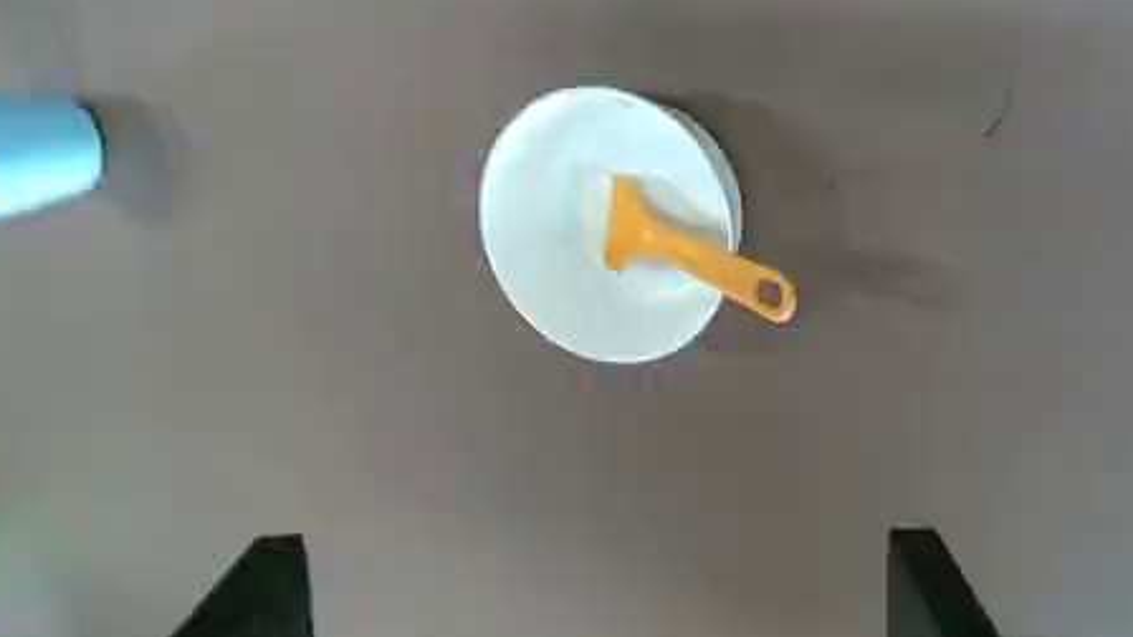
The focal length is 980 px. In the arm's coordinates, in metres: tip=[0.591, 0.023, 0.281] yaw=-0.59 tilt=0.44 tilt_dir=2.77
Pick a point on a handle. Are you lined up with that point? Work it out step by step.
Handle: pixel (749, 284)
Spot straight below the gripper: (920, 197)
Gap right in the image ≈ -0.053 m
Gap up in the image ≈ -0.026 m
Image right, in the arm's axes = (cos(yaw), sin(yaw)) = (cos(-0.59), sin(-0.59)) = (0.831, -0.556)
Image up, in the arm's axes = (-sin(yaw), cos(yaw)) = (0.556, 0.831)
Move = gap right × image right + gap up × image up = -0.053 × (0.831, -0.556) + (-0.026) × (0.556, 0.831) = (-0.058, 0.008) m
Target = tip + move = (0.591, 0.023) + (-0.058, 0.008) = (0.533, 0.031) m
Length of the move = √((-0.058)² + 0.008²) = 0.059 m
Lined up (within 0.02 m)? 0.059 ≥ 0.02, so no
